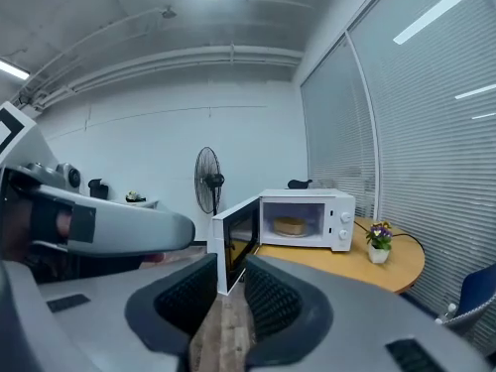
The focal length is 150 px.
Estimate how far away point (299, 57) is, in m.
1.644
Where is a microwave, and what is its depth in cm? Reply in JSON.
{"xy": [257, 227], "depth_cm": 65.5}
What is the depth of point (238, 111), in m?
2.094
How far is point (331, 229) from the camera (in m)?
0.566
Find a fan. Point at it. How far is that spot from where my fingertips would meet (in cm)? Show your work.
Where the fingertips would meet: at (225, 248), depth: about 10.7 cm
Fan: at (208, 180), depth: about 169.0 cm
Forward = object depth - fingertip depth = 169.0 - 10.7 = 158.3 cm
Right of the fingertips: about -28.9 cm
Down from the fingertips: about -3.0 cm
Distance = sqrt(forward^2 + right^2 + down^2) = sqrt(158.3^2 + (-28.9)^2 + (-3.0)^2) = 160.9 cm
